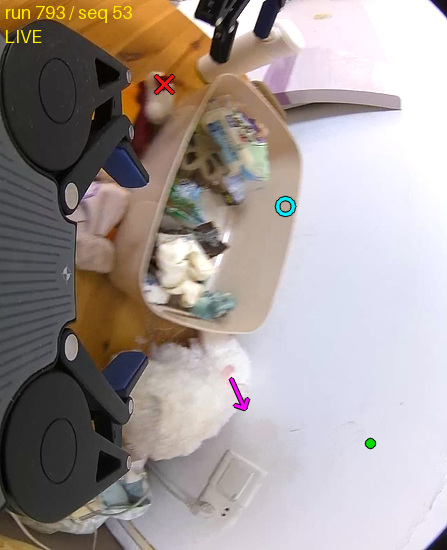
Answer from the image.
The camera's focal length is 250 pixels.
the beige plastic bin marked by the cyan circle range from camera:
32.9 centimetres.
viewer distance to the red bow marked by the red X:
21.0 centimetres.
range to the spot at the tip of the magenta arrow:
38.6 centimetres.
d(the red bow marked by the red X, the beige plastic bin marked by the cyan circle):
22.0 centimetres.
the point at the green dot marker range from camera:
24.5 centimetres.
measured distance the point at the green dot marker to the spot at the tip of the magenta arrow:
22.0 centimetres.
